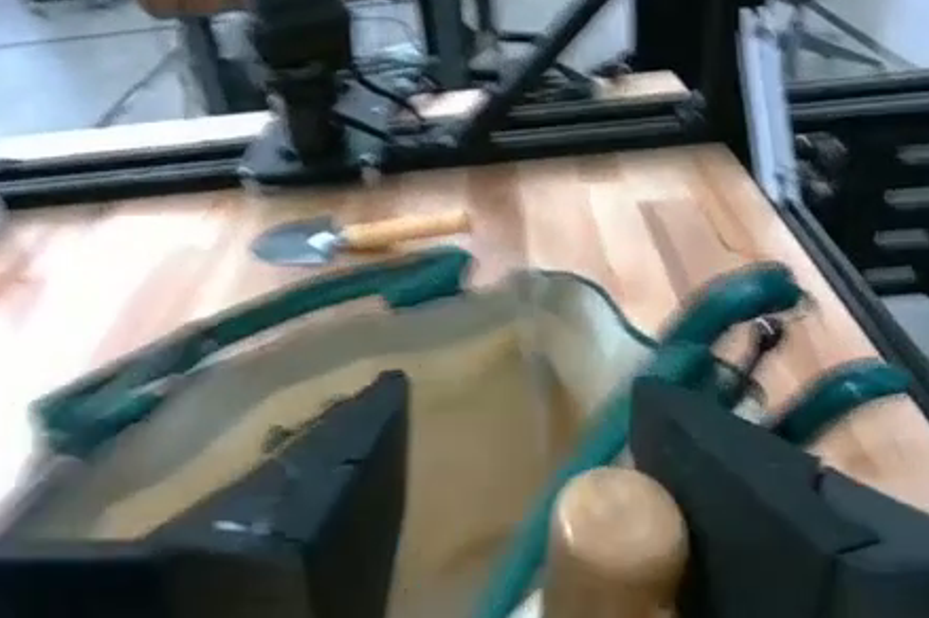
Query: Is my end effector aligned on the green webbing strap at [100, 405] inside 5 centimetres?
A: No
B: Yes
Result: A
Query: Measure the gap from the fingertips to the wooden-handled trowel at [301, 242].
A: 24.0 centimetres
B: 44.6 centimetres
C: 6.9 centimetres
D: 12.9 centimetres
Result: B
Query: Robot, is the round-ended wooden handle at [616, 528] under 1.4 centimetres from your finger tips?
A: No
B: Yes
Result: A
Query: Tell me the along-axis distance from the gripper's tips to the green webbing strap at [100, 405].
A: 1.9 centimetres
B: 6.2 centimetres
C: 1.1 centimetres
D: 3.5 centimetres
Result: B
